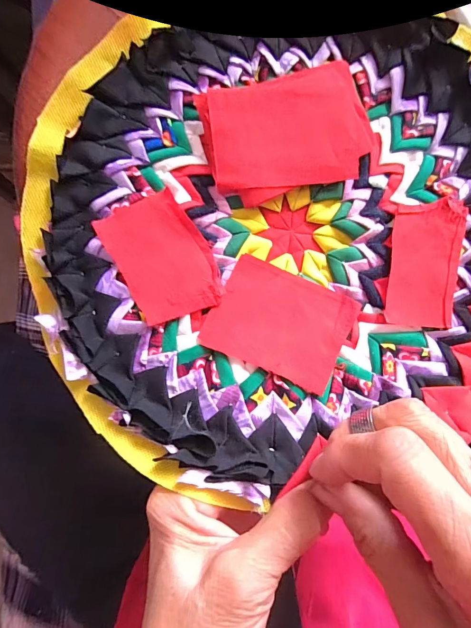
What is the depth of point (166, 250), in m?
0.197
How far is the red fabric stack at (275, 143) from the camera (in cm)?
20.0
